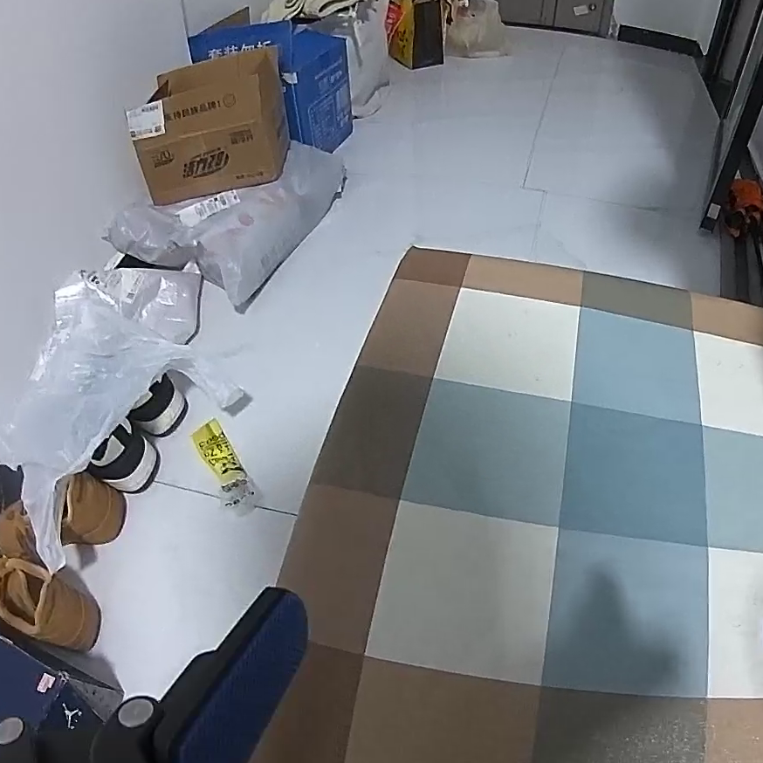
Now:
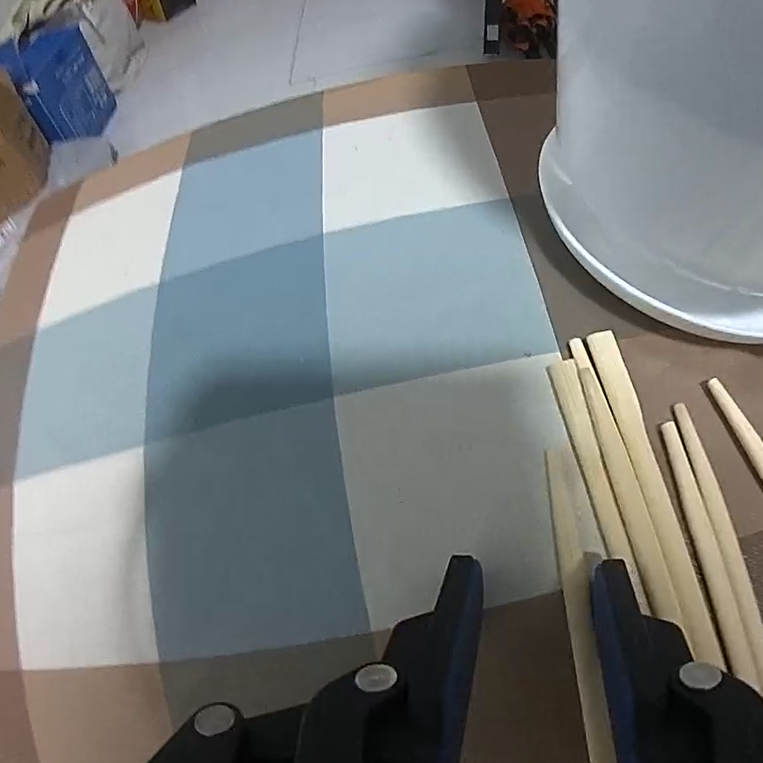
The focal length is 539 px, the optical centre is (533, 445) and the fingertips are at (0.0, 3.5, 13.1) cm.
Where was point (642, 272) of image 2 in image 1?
out of view
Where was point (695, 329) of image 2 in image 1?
out of view
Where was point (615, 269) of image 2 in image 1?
out of view
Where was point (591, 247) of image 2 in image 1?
out of view
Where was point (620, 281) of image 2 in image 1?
out of view
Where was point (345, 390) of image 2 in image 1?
[714, 545]
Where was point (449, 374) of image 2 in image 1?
out of view
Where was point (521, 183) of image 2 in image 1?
out of view
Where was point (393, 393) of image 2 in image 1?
[742, 556]
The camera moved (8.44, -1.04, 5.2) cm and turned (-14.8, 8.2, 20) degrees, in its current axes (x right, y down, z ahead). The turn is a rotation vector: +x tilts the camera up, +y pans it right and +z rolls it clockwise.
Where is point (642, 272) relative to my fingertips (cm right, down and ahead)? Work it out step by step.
In image 1: out of view, so can't triangulate
Depth ≈ 13.8 cm
Right of the camera ≈ 2.9 cm
Down from the camera ≈ -4.7 cm
Offset = (right, down, depth) − fingertips = (2.9, -4.7, 13.8) − (0.0, 3.5, 13.1) = (2.9, -8.2, 0.7) cm
Between the fingers? no
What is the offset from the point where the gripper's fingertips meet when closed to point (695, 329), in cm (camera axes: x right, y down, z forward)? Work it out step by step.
In image 1: out of view, so can't triangulate
Depth ≈ 14.3 cm
Right of the camera ≈ 4.5 cm
Down from the camera ≈ -3.2 cm
Offset = (right, down, depth) − fingertips = (4.5, -3.2, 14.3) − (0.0, 3.5, 13.1) = (4.5, -6.7, 1.2) cm
Between the fingers? no
